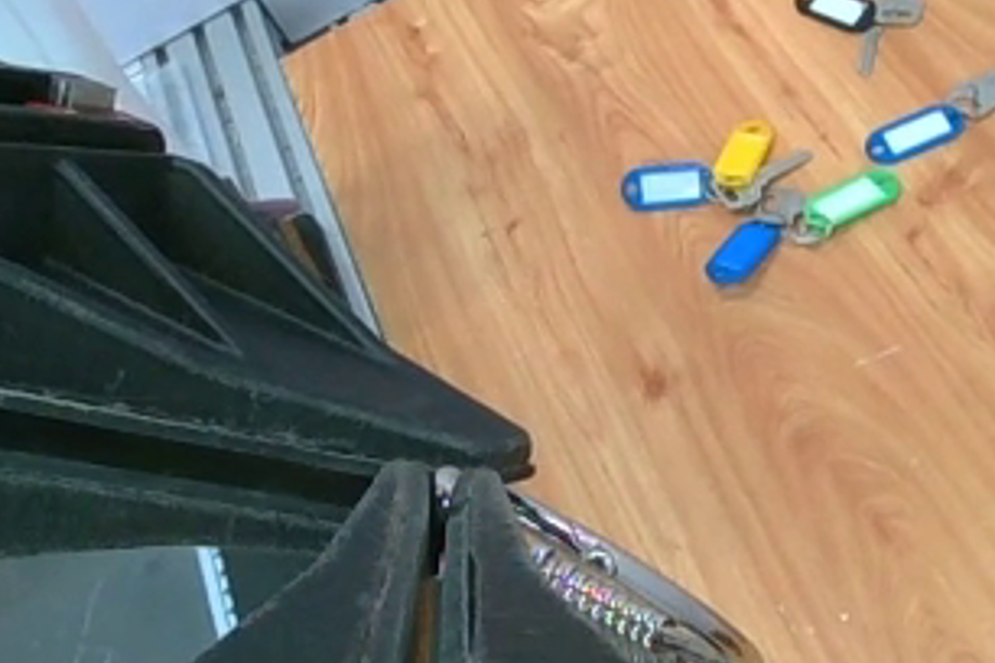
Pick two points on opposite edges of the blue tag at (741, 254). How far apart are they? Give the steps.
True size: about 4.2 cm
Opposite edges: (714, 281), (772, 224)
Apparent size = sqrt((772 - 714)^2 + (281 - 224)^2) = 81 px
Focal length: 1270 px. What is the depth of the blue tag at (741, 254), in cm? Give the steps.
Distance = focal length * true size / apparent size = 1270 * 4.2 / 81 = 65.9 cm
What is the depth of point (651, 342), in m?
0.623
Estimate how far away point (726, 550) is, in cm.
55.7
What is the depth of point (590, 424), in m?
0.613
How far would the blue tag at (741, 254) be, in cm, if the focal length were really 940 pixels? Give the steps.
Distance = focal length * true size / apparent size = 940 * 4.2 / 81 = 48.7 cm
